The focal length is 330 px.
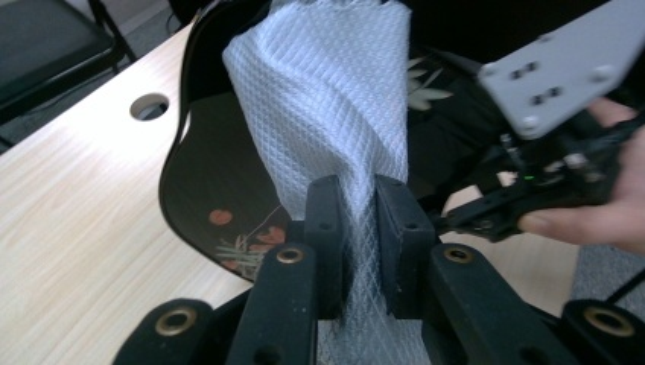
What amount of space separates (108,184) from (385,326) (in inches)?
14.86

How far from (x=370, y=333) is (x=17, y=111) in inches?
40.82

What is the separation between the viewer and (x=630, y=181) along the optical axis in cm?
16.9

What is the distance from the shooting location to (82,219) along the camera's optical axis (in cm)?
34.1

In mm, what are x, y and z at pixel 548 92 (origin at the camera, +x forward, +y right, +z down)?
(150, 104, -42)

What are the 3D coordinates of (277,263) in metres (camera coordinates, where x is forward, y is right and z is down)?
(0.068, -0.009, 0.017)

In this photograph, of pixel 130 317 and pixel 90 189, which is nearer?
pixel 130 317

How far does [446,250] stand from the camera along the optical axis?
70mm

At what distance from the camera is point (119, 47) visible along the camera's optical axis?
0.888m

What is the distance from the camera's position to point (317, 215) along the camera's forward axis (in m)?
0.081

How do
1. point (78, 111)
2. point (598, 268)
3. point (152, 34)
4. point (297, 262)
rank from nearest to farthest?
point (297, 262) < point (78, 111) < point (598, 268) < point (152, 34)

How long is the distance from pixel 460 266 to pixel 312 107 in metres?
0.058

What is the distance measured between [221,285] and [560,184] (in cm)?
27.8

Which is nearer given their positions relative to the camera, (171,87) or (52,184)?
(52,184)

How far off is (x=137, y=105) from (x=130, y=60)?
0.649 m

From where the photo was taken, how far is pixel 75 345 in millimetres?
282

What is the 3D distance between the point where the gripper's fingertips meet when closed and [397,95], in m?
0.044

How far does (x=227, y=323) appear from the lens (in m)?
0.065

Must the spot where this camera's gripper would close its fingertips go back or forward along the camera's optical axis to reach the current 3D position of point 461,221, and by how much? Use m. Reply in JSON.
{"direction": "forward", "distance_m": 0.093}

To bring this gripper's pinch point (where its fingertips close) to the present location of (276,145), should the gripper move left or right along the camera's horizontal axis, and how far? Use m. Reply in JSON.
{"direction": "left", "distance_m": 0.024}

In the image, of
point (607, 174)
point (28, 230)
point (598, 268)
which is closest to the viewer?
point (607, 174)

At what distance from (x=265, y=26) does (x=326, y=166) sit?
0.162 ft

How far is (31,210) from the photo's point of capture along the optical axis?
345mm

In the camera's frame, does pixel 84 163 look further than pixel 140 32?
No

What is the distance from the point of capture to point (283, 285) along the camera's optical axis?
6.2 centimetres

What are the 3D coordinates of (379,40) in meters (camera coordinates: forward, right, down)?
(0.122, 0.021, -0.053)

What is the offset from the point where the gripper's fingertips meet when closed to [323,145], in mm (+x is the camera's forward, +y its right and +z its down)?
(-18, -9, -18)
